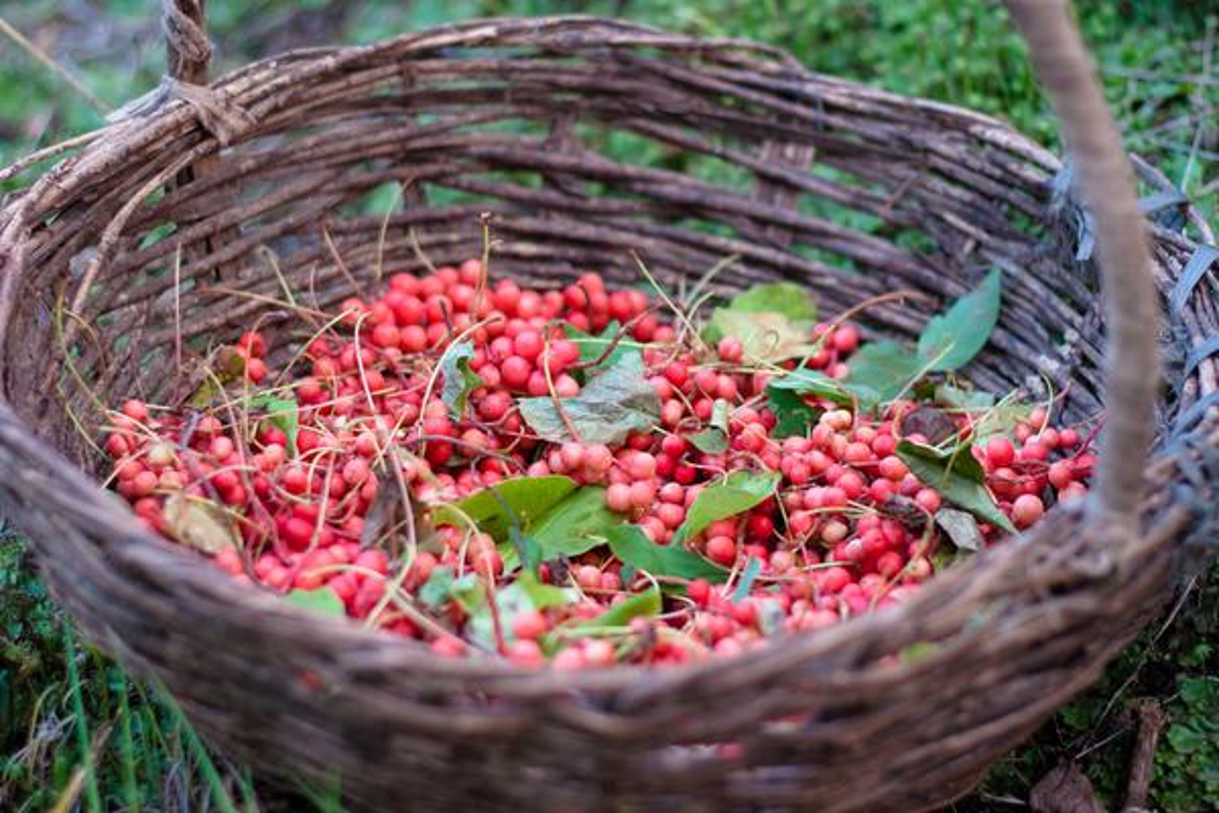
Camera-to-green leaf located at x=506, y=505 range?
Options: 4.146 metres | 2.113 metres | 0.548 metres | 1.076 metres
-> 0.548 metres
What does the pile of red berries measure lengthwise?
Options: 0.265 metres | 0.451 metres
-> 0.265 metres
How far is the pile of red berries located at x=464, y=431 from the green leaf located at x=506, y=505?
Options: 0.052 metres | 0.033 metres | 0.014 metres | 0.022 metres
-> 0.052 metres
